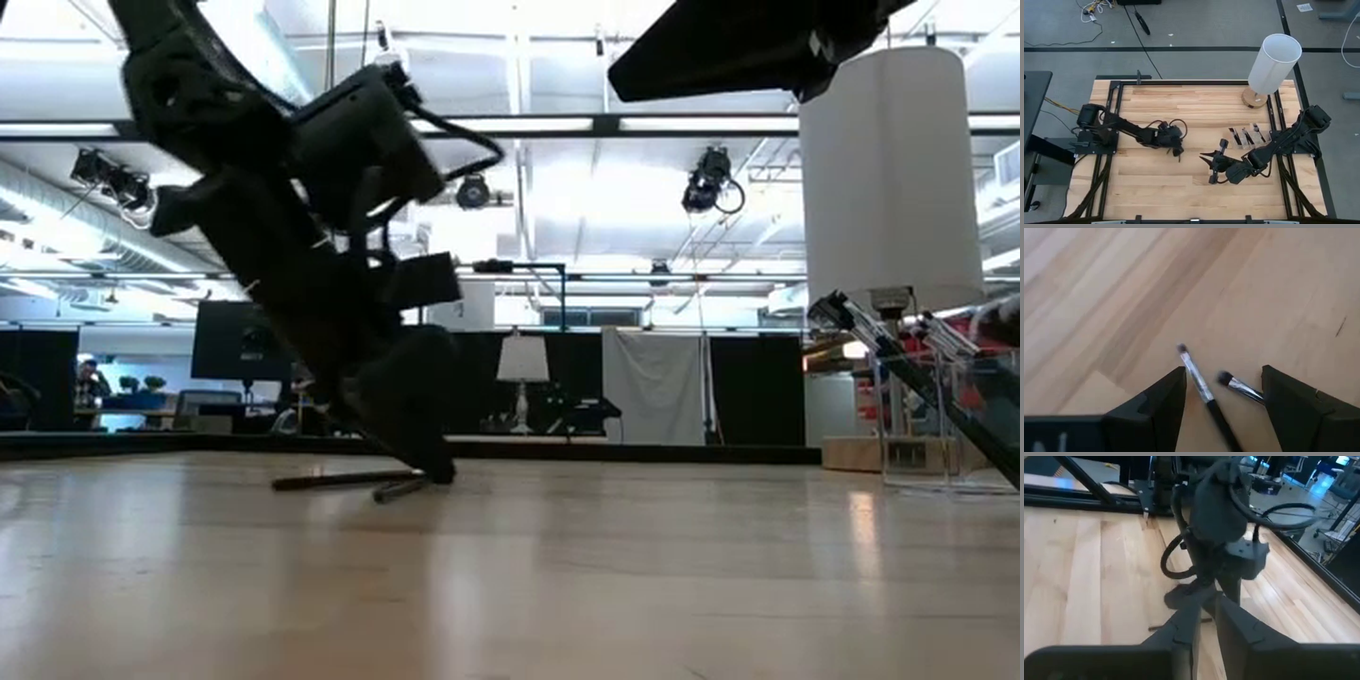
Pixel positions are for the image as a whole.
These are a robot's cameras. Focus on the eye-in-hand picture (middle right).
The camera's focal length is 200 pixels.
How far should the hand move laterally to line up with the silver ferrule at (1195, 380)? Left: 0.016 m.
